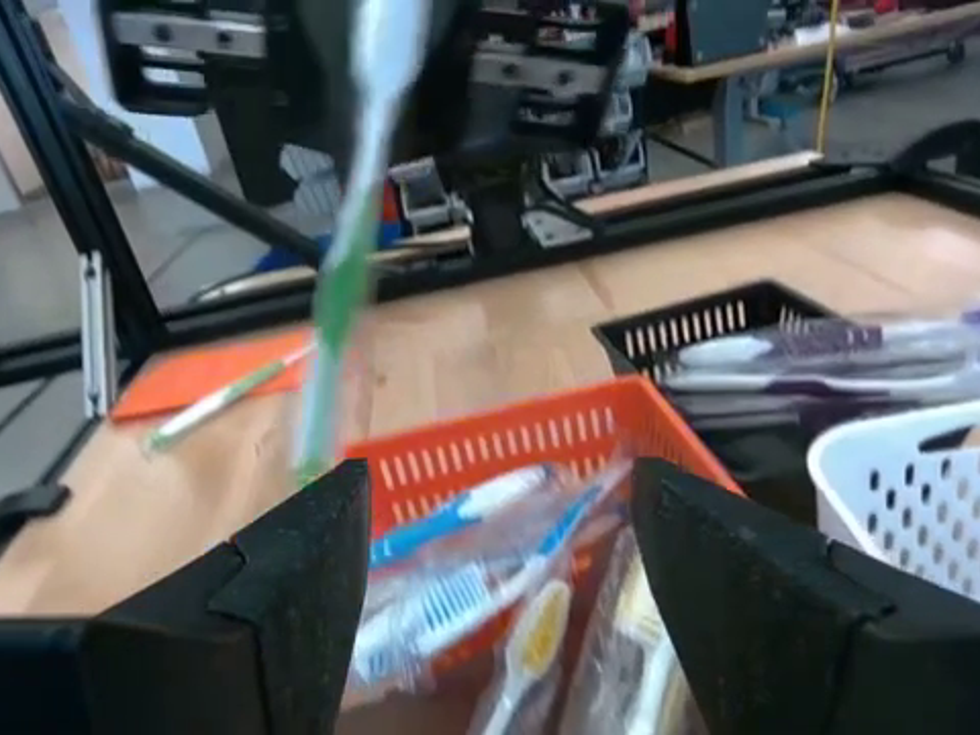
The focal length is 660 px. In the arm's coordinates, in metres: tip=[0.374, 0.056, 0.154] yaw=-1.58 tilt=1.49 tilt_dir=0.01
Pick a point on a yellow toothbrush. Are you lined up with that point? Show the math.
Yellow toothbrush: at (535, 642)
Spot straight below the gripper: below the picture
Offset right in the picture ≈ -0.002 m
Offset up in the picture ≈ 0.048 m
Picture right, in the arm's axes = (cos(yaw), sin(yaw)) = (cos(-1.58), sin(-1.58)) = (-0.009, -1.000)
Picture up, in the arm's axes = (-sin(yaw), cos(yaw)) = (1.000, -0.009)
Move = offset right * picture right + offset up * picture up = -0.002 * (-0.009, -1.000) + 0.048 * (1.000, -0.009) = (0.048, 0.002) m
New position = tip + move = (0.374, 0.056) + (0.048, 0.002) = (0.422, 0.058) m
Distance to move = sqrt(0.048^2 + 0.002^2) = 0.048 m
Lined up (within 0.02 m)? 0.048 >= 0.02, so no
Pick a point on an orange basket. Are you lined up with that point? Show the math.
Orange basket: at (566, 429)
Spot straight below the gripper: below the picture
Offset right in the picture ≈ 0.028 m
Offset up in the picture ≈ 0.188 m
Picture right, in the arm's axes = (cos(yaw), sin(yaw)) = (cos(-1.58), sin(-1.58)) = (-0.009, -1.000)
Picture up, in the arm's axes = (-sin(yaw), cos(yaw)) = (1.000, -0.009)
Move = offset right * picture right + offset up * picture up = 0.028 * (-0.009, -1.000) + 0.188 * (1.000, -0.009) = (0.188, -0.030) m
New position = tip + move = (0.374, 0.056) + (0.188, -0.030) = (0.562, 0.026) m
Distance to move = sqrt(0.188^2 + (-0.030)^2) = 0.190 m
Lined up (within 0.02 m)? 0.190 >= 0.02, so no
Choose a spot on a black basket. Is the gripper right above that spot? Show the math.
Black basket: at (766, 297)
Spot straight below the gripper: below the picture
Offset right in the picture ≈ 0.163 m
Offset up in the picture ≈ 0.272 m
Picture right, in the arm's axes = (cos(yaw), sin(yaw)) = (cos(-1.58), sin(-1.58)) = (-0.009, -1.000)
Picture up, in the arm's axes = (-sin(yaw), cos(yaw)) = (1.000, -0.009)
Move = offset right * picture right + offset up * picture up = 0.163 * (-0.009, -1.000) + 0.272 * (1.000, -0.009) = (0.271, -0.165) m
New position = tip + move = (0.374, 0.056) + (0.271, -0.165) = (0.645, -0.109) m
Distance to move = sqrt(0.271^2 + (-0.165)^2) = 0.317 m
Lined up (within 0.02 m)? 0.317 >= 0.02, so no
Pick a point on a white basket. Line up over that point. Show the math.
White basket: at (966, 513)
Spot straight below the gripper: below the picture
Offset right in the picture ≈ 0.146 m
Offset up in the picture ≈ 0.087 m
Picture right, in the arm's axes = (cos(yaw), sin(yaw)) = (cos(-1.58), sin(-1.58)) = (-0.009, -1.000)
Picture up, in the arm's axes = (-sin(yaw), cos(yaw)) = (1.000, -0.009)
Move = offset right * picture right + offset up * picture up = 0.146 * (-0.009, -1.000) + 0.087 * (1.000, -0.009) = (0.086, -0.147) m
New position = tip + move = (0.374, 0.056) + (0.086, -0.147) = (0.460, -0.091) m
Distance to move = sqrt(0.086^2 + (-0.147)^2) = 0.170 m
Lined up before the move (within 0.02 m)? 0.170 >= 0.02, so no
